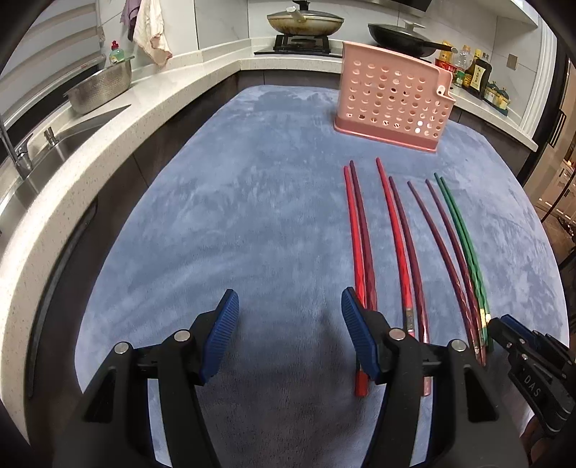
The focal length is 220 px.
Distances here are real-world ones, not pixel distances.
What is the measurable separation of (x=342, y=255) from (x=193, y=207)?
0.160 metres

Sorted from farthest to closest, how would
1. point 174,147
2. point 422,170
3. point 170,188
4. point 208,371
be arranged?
point 174,147, point 422,170, point 170,188, point 208,371

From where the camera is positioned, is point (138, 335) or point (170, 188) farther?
point (170, 188)

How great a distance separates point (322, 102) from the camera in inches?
15.53

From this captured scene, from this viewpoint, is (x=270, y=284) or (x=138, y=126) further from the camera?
(x=138, y=126)

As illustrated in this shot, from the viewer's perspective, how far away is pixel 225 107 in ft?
1.248

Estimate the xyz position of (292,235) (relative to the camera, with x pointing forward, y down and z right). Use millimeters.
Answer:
(200, 2, 3)

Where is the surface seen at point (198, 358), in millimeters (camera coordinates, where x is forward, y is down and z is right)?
(66, 45, -32)

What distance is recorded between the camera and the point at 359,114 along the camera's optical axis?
283 millimetres

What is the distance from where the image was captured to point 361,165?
0.264 meters

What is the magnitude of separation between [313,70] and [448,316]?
705mm

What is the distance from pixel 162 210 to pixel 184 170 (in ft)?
0.224

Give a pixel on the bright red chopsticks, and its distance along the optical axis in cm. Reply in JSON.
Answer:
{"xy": [356, 245], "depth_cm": 19.1}

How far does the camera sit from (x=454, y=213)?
217mm

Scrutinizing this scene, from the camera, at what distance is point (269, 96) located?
41.1cm

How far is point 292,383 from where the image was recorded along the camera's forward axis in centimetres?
12.9

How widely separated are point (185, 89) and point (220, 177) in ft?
0.888

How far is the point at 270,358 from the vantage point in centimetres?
13.9
